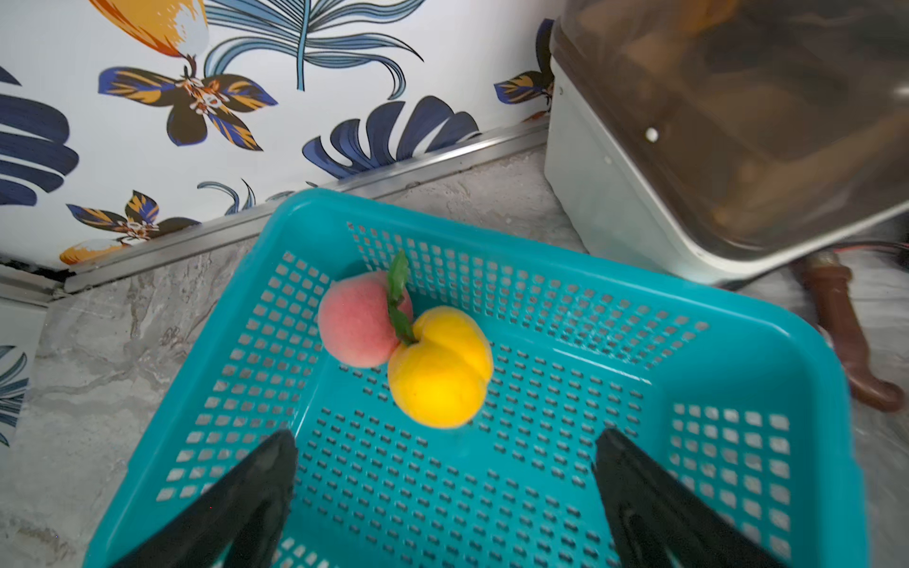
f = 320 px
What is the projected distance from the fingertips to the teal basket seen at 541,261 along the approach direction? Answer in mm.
117mm.
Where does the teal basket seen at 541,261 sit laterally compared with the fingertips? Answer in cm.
Right 5.9cm.
